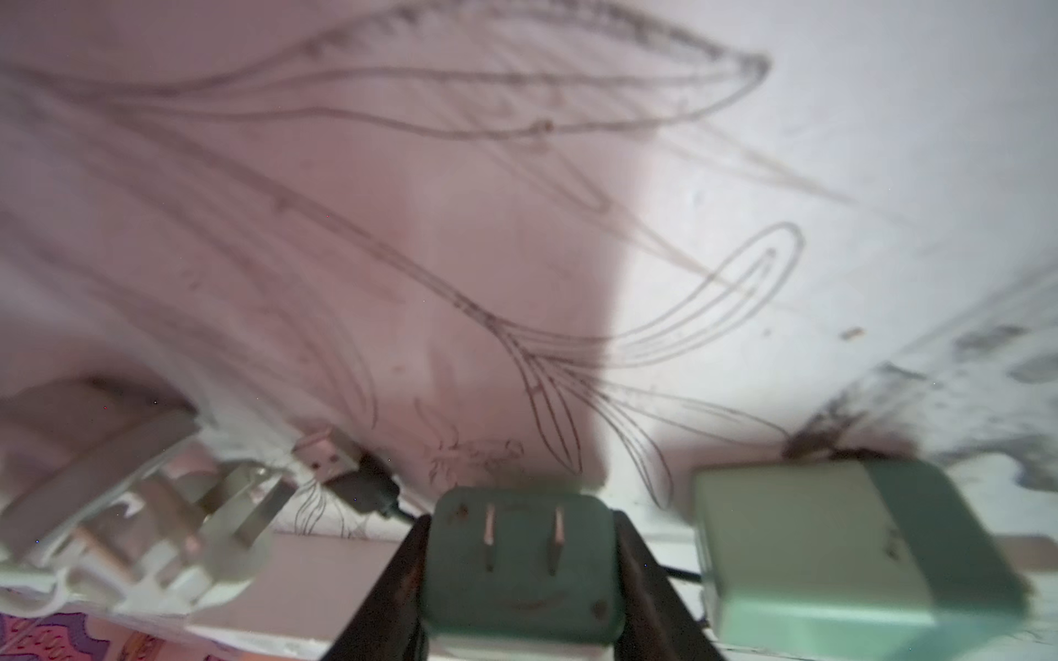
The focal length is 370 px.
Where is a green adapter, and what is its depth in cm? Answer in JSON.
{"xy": [519, 574], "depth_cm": 7.6}
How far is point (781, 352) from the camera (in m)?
0.064
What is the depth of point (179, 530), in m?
0.089
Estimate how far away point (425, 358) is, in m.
0.074
